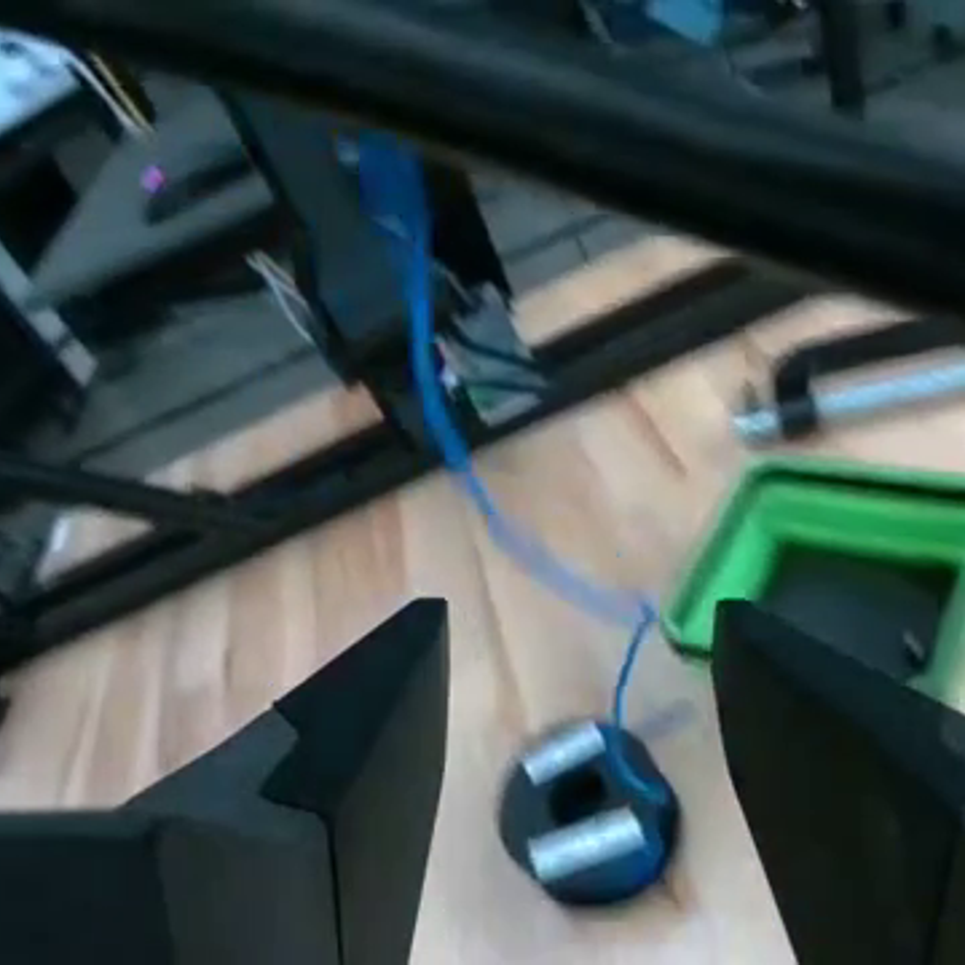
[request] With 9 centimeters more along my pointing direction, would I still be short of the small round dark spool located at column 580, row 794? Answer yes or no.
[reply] Yes.
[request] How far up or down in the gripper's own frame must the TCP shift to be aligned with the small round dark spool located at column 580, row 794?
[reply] 19.3 centimeters down.
